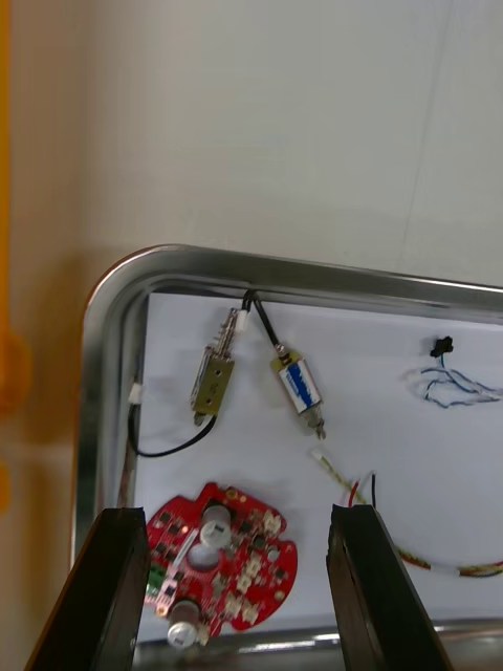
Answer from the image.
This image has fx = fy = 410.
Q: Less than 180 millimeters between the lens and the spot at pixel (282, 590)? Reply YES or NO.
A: NO
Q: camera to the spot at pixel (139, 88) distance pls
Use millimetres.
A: about 180 millimeters
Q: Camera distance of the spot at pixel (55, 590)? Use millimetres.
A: about 230 millimeters
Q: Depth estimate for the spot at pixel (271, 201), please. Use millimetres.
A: about 201 millimeters
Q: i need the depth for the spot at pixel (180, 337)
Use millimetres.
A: about 205 millimeters
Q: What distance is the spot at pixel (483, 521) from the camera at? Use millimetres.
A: about 273 millimeters
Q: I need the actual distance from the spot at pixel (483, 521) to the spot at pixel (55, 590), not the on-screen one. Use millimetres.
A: about 272 millimeters
